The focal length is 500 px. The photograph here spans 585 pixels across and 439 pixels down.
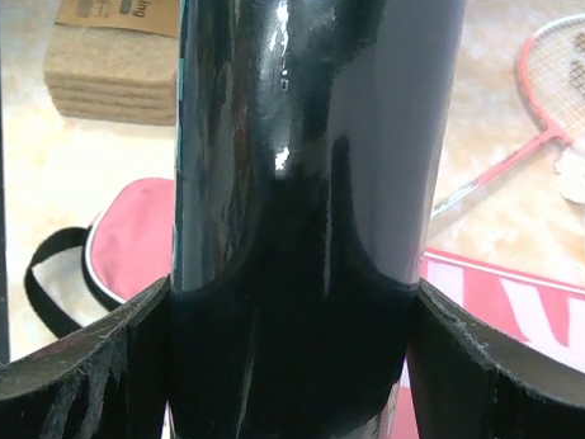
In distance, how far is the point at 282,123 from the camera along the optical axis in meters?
0.089

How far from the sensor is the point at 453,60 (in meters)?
0.102

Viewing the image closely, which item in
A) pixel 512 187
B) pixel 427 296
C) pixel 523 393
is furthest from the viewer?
pixel 512 187

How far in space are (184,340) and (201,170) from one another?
0.040 metres

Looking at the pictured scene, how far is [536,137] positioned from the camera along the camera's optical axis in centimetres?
46.1

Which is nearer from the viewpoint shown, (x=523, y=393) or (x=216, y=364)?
(x=523, y=393)

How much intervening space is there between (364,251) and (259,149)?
0.029m

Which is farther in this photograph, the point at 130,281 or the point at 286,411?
the point at 130,281

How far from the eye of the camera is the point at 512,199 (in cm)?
43.2

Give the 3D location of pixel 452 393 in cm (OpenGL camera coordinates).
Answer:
(3.2, -3.5, -9.9)

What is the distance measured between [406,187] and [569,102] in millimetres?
478

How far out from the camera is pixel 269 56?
0.087 metres

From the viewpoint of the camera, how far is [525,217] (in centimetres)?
42.6

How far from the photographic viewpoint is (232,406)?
10.6 cm

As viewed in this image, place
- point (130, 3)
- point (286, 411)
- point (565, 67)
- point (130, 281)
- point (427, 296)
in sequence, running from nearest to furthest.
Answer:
point (286, 411), point (427, 296), point (130, 281), point (130, 3), point (565, 67)

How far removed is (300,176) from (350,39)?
1.00 inches

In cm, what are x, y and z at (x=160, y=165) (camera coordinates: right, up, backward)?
(-10.6, 4.3, -40.2)

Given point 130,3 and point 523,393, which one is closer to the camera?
point 523,393

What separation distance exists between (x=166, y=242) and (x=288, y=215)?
280 millimetres

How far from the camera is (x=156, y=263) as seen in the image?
352 millimetres

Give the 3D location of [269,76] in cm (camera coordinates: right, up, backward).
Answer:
(-0.4, 2.5, -8.7)

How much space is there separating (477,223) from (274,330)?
1.165 ft

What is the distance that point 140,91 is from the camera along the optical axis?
1.262ft
